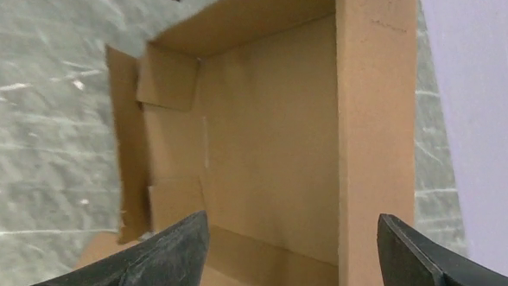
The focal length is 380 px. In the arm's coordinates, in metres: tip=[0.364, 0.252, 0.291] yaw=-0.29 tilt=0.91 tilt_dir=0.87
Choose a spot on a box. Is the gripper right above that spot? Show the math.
Box: pixel (263, 97)
Going straight down, the gripper lands at: (184, 178)
Gap right in the image ≈ 0.052 m
Gap up in the image ≈ 0.074 m
Image right, in the arm's axes = (cos(yaw), sin(yaw)) = (cos(-0.29), sin(-0.29)) = (0.958, -0.286)
Image up, in the arm's axes = (-sin(yaw), cos(yaw)) = (0.286, 0.958)
Move = gap right × image right + gap up × image up = 0.052 × (0.958, -0.286) + 0.074 × (0.286, 0.958) = (0.071, 0.056) m
Goal = tip + move = (0.364, 0.252) + (0.071, 0.056) = (0.435, 0.308) m
Length of the move = √(0.071² + 0.056²) = 0.090 m
Lined up (within 0.02 m)? 0.090 ≥ 0.02, so no
